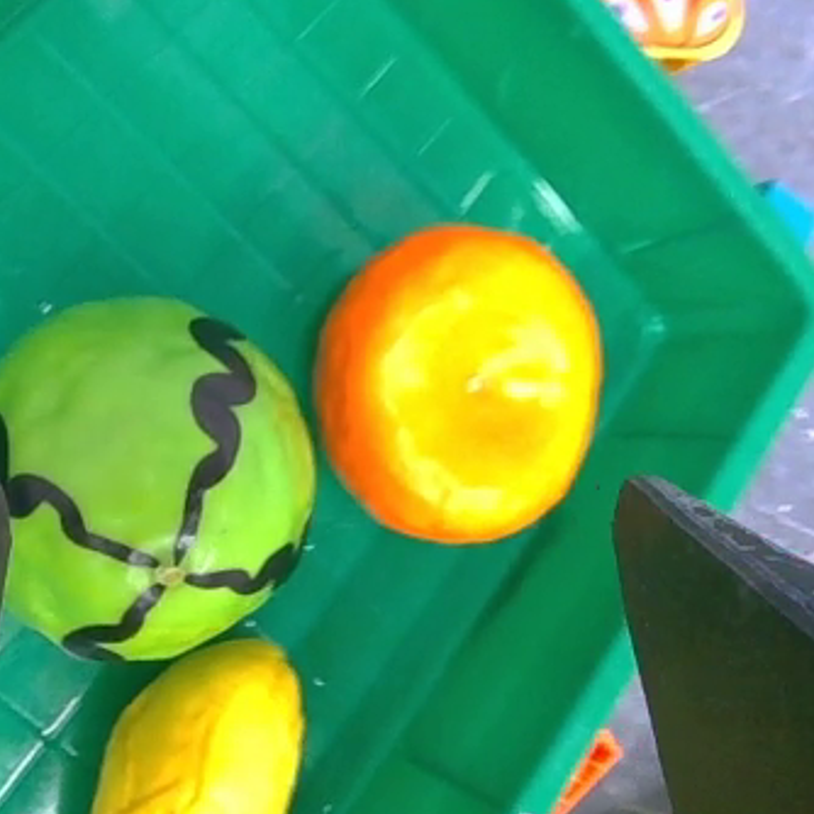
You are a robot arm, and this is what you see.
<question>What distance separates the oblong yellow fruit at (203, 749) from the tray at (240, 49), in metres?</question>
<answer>I'd say 0.192 m.</answer>
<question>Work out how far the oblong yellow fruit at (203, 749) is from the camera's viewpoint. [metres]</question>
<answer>Roughly 0.245 m from the viewpoint.</answer>
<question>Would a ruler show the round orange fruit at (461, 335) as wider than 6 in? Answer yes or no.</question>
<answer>no</answer>
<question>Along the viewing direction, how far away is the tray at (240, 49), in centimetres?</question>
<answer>About 30.7 cm.</answer>
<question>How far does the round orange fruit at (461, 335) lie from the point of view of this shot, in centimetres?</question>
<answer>Its depth is about 26.4 cm.</answer>
